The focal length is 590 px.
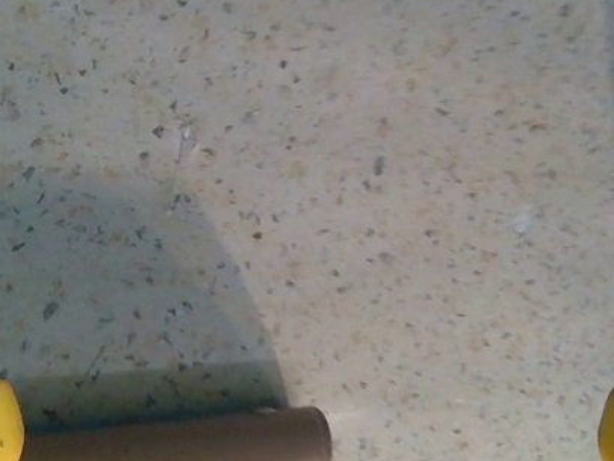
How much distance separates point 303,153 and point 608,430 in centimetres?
9.6

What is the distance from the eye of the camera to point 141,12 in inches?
5.19

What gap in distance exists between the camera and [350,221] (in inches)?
6.71

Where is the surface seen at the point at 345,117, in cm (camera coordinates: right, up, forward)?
(1.1, 3.1, 16.2)

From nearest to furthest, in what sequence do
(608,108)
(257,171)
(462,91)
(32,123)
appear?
(32,123), (257,171), (462,91), (608,108)

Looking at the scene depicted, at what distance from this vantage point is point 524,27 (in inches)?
7.20

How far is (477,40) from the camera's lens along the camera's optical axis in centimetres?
17.6

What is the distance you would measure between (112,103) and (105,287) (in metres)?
0.045

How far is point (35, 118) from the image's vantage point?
12.7 centimetres

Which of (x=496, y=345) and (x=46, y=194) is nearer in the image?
(x=46, y=194)

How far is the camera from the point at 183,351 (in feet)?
0.514

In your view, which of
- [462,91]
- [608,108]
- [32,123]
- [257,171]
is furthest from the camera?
[608,108]

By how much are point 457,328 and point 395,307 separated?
2.8 centimetres

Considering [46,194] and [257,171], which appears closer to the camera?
[46,194]

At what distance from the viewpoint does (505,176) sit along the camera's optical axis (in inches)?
7.63

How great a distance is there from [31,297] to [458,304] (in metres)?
0.130

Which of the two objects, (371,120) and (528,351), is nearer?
(371,120)

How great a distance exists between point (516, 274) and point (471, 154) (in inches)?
1.94

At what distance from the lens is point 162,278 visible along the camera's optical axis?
0.149 meters

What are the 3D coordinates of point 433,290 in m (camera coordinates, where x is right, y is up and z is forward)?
(0.040, -0.019, 0.191)

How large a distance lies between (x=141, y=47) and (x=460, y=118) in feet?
0.320

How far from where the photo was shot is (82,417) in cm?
14.8

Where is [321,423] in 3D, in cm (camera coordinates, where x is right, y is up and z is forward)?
(0.4, -5.2, 16.0)
